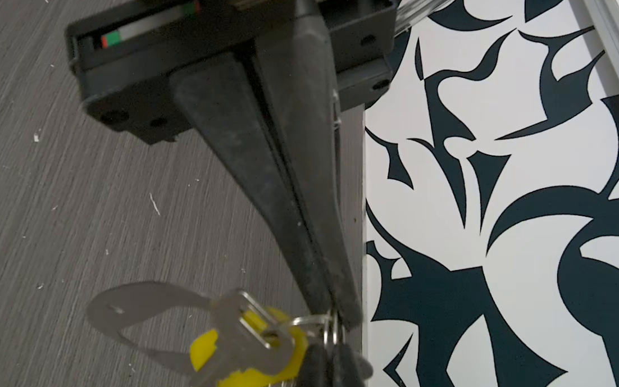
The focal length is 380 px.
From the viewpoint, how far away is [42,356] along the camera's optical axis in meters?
0.33

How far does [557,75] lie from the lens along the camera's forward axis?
0.49 m

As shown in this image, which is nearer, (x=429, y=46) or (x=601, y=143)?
(x=601, y=143)

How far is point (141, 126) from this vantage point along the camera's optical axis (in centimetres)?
12.1

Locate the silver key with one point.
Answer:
(238, 346)

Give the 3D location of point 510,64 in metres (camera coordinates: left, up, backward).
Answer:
(-0.313, 0.189, -0.552)

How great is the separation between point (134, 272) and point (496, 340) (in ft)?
1.38

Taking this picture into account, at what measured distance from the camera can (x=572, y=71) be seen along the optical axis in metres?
0.48

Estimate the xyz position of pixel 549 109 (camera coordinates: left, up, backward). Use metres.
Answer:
(-0.331, 0.108, -0.491)

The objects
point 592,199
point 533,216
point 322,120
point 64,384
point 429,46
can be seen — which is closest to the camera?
point 322,120

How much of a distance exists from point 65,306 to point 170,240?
10.2cm

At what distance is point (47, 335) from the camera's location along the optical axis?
33.0 cm

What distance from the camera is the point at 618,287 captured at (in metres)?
0.39

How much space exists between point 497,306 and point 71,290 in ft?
1.52

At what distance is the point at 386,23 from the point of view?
0.12m

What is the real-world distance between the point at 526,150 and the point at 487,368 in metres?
0.27

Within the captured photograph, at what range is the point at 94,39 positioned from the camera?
109mm

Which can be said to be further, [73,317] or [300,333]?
[73,317]
